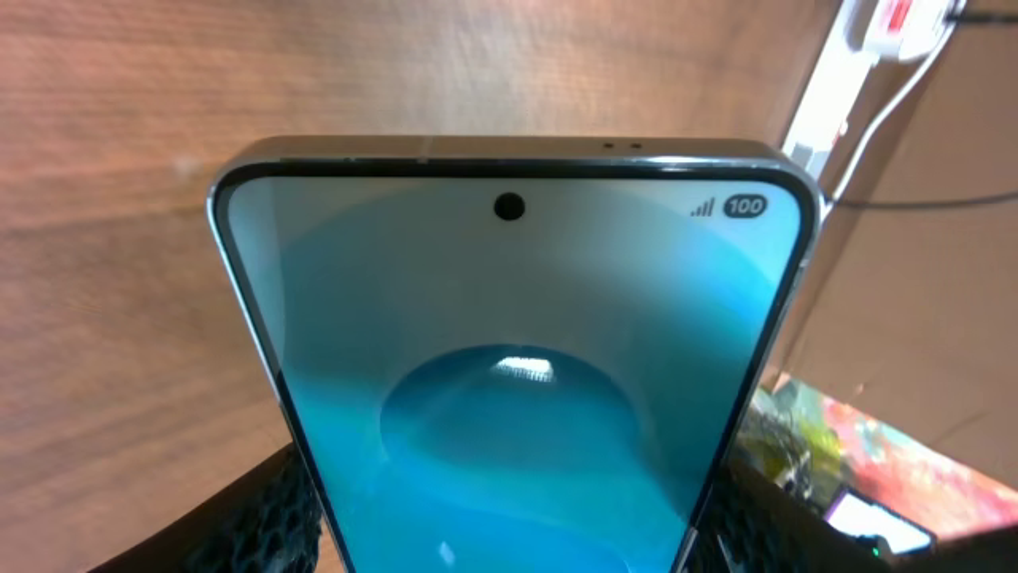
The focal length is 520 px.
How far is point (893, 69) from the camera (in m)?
0.514
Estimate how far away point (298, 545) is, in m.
0.085
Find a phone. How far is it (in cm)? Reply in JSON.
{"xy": [514, 293], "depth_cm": 6.6}
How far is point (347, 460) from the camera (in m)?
0.083
